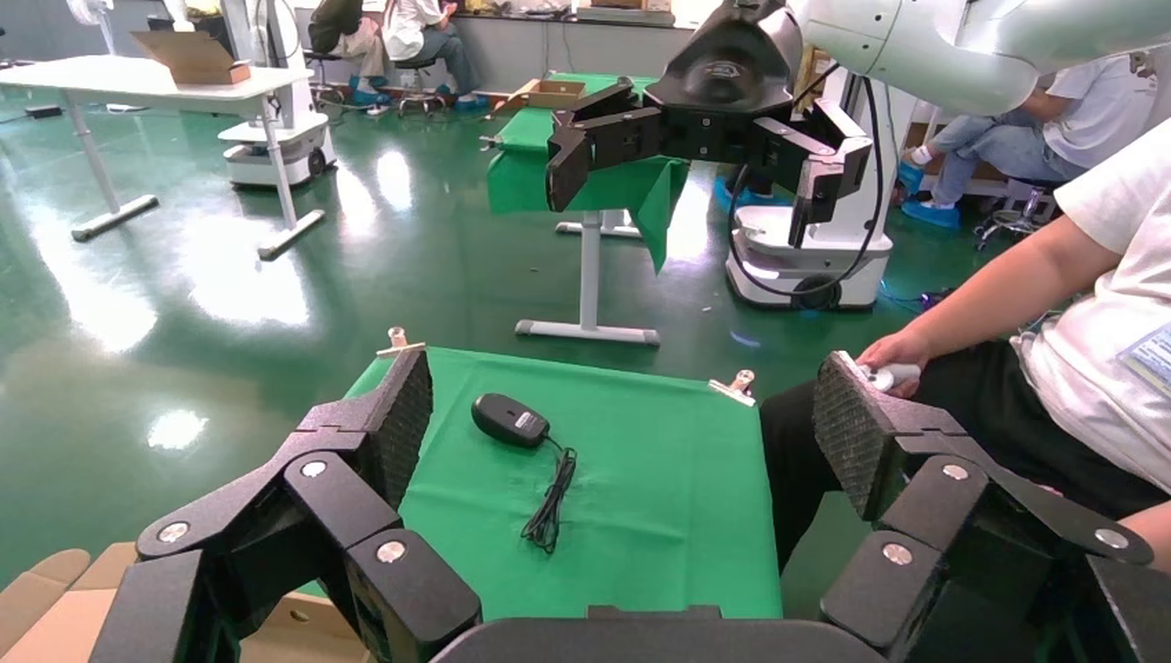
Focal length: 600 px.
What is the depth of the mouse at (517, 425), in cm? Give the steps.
Actual size ≈ 10.9 cm
Edge pixels: (473, 403), (543, 438)
Size in pixels = √((543 − 473)² + (438 − 403)²) = 78 px
Depth = focal length × actual size ÷ size in pixels = 600 × 10.9 ÷ 78 = 83.8 cm
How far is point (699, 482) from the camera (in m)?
0.75
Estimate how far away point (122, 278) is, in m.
2.85
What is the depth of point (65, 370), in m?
2.27
